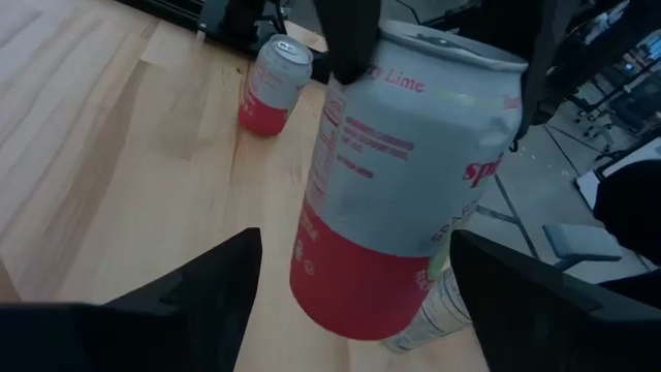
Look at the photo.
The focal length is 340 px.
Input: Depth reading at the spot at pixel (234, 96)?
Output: 49.3 cm.
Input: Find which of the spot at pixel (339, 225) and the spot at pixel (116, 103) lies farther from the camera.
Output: The spot at pixel (116, 103).
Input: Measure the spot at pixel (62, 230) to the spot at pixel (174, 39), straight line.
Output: 34.7 cm.
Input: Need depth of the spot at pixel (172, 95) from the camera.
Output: 43.5 cm.
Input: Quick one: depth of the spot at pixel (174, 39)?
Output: 50.5 cm.
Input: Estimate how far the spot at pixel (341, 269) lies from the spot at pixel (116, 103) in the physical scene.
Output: 38.6 cm.
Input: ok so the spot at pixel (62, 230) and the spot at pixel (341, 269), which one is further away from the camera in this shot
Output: The spot at pixel (62, 230).
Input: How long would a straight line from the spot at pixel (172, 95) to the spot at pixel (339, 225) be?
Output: 40.5 cm.
